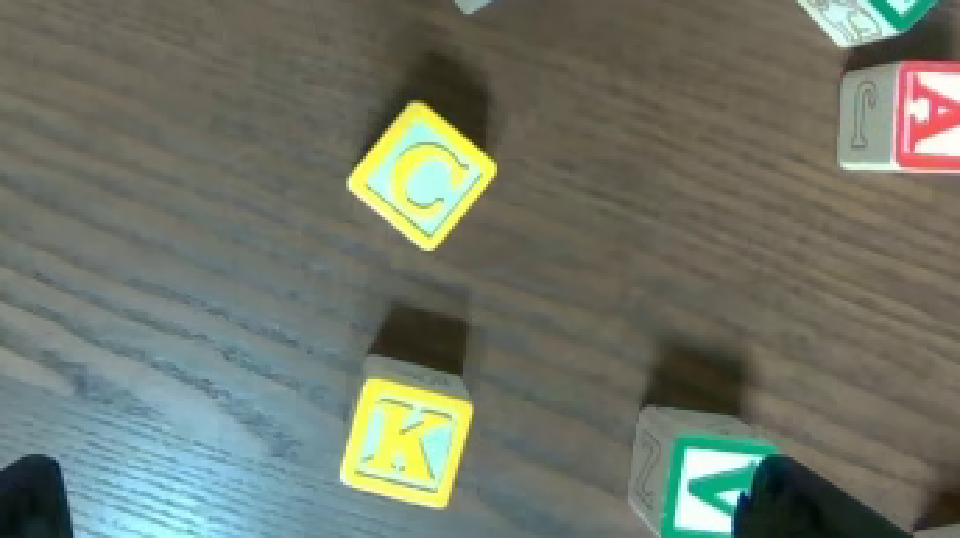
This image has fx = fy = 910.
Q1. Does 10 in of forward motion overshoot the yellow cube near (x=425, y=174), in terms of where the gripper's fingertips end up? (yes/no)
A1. yes

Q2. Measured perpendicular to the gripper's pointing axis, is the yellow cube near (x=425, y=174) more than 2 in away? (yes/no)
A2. no

